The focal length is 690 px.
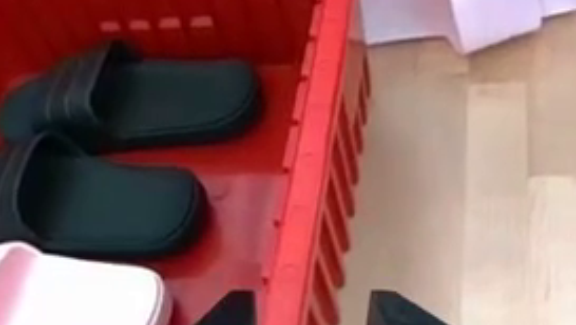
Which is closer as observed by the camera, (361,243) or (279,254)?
(279,254)

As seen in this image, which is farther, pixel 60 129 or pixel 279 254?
pixel 60 129

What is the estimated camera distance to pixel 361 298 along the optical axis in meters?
0.510

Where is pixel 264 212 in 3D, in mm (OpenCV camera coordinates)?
(-20, 43, 578)

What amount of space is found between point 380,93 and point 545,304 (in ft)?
0.794

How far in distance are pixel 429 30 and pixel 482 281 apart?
252mm

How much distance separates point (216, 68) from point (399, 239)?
0.250 m

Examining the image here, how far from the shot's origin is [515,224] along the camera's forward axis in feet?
1.690

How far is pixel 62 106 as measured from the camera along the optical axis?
62.2 cm

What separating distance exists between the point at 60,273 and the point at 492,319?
33.6 centimetres

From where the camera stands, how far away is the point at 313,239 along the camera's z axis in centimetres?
32.3

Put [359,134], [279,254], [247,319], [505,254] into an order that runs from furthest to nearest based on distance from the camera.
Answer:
[359,134], [505,254], [279,254], [247,319]

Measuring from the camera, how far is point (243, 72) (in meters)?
0.645

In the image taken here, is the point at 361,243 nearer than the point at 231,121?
Yes

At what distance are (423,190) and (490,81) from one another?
0.124 m

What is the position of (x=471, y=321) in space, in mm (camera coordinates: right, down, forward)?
(128, 112, 479)

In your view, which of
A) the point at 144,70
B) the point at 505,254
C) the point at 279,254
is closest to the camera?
the point at 279,254

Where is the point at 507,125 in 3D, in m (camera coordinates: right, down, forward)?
(0.179, -0.029, 0.572)

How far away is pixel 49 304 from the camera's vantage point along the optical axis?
0.528 meters

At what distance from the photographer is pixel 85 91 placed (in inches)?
24.44

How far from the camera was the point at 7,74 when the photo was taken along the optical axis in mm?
732

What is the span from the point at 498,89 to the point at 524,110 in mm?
32

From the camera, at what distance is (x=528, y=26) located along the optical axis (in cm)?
60.9
